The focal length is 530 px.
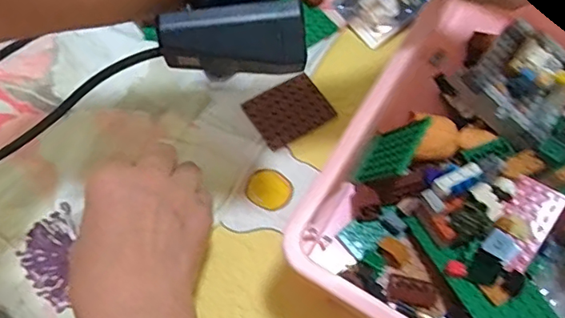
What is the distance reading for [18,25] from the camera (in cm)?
24.3

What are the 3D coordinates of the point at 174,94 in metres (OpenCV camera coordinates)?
(-0.086, -0.052, 0.426)

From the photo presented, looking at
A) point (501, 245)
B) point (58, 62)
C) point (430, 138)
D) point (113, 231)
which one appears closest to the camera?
point (113, 231)

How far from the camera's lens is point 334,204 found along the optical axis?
391 millimetres

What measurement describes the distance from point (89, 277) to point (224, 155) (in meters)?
0.152

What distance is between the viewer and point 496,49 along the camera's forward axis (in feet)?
1.329

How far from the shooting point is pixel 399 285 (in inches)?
14.49

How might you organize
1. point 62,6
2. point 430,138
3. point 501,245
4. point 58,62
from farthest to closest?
point 58,62 > point 430,138 > point 501,245 > point 62,6

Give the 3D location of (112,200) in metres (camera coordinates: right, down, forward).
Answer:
(-0.097, 0.024, 0.303)

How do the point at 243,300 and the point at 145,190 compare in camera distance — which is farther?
the point at 243,300

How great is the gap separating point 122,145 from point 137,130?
0.017 m

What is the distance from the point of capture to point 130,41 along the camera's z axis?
451mm

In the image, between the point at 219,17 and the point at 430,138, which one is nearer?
the point at 219,17

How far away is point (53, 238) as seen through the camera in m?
0.364

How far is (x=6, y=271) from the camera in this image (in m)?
0.360

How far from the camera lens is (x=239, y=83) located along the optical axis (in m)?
0.432

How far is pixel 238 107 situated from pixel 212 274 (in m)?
0.133

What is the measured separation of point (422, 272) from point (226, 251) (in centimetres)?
13.8

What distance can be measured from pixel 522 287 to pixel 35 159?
34.6 centimetres

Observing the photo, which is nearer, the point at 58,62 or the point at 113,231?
the point at 113,231

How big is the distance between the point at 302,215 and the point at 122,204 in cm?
10.4

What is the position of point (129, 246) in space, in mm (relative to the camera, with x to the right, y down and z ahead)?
(-84, 48, 289)

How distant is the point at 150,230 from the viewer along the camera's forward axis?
297mm
